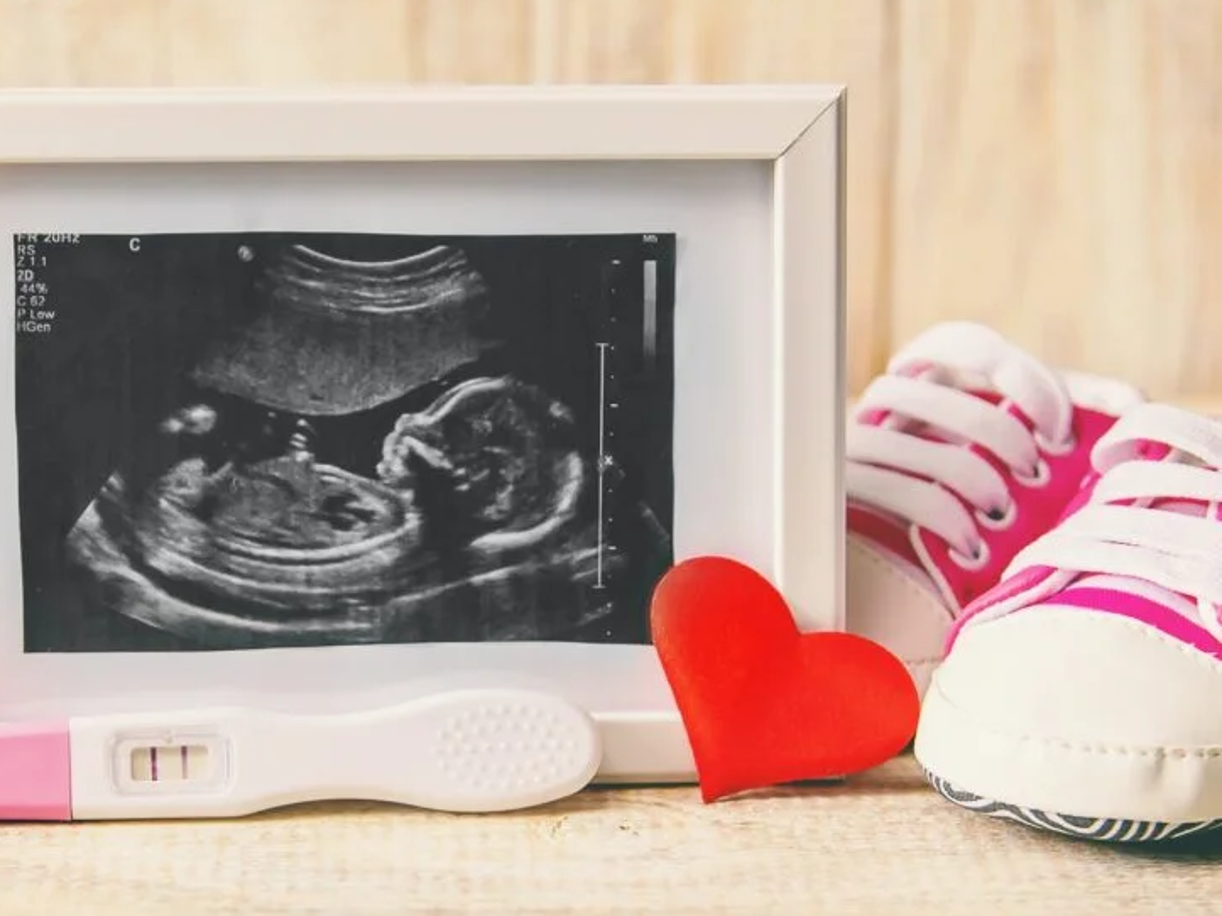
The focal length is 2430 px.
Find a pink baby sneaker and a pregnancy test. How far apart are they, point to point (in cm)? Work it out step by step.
Pink baby sneaker: pixel (959, 479), depth ≈ 43.9 cm
Pregnancy test: pixel (198, 766), depth ≈ 40.3 cm
Gap in the image plane ≈ 14.3 cm
Depth gap = 43.9 - 40.3 = 3.6 cm
Straight-line distance = sqrt(gap in the image plane^2 + depth gap^2) = sqrt(14.3^2 + 3.6^2) = 14.7 cm
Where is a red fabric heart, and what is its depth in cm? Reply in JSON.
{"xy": [773, 685], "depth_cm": 40.5}
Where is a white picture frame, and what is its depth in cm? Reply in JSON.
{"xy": [352, 134], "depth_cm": 40.6}
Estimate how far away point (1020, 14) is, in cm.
50.1
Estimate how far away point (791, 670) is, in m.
0.41
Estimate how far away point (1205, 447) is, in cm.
41.1
